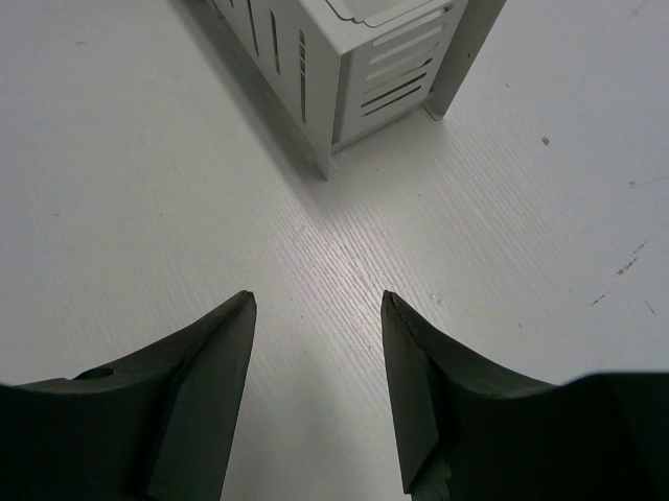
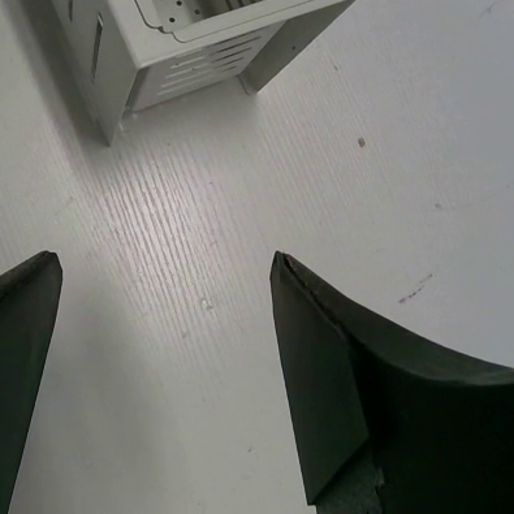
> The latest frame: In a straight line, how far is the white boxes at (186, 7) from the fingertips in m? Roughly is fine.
0.22
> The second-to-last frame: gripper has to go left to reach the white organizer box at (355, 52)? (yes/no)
no
